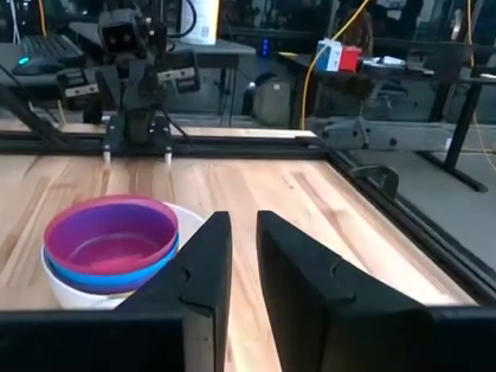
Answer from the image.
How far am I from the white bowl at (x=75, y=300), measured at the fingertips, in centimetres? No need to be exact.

23 centimetres

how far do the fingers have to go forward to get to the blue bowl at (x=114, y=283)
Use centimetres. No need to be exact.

15 centimetres

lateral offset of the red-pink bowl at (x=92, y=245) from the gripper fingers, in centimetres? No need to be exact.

Left 13 centimetres

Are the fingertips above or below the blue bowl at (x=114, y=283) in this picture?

Above

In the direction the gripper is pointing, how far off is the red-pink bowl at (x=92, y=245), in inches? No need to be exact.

9 inches

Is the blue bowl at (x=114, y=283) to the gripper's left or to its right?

Left

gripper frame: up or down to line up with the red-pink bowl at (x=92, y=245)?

Down

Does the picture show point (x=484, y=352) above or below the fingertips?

Below

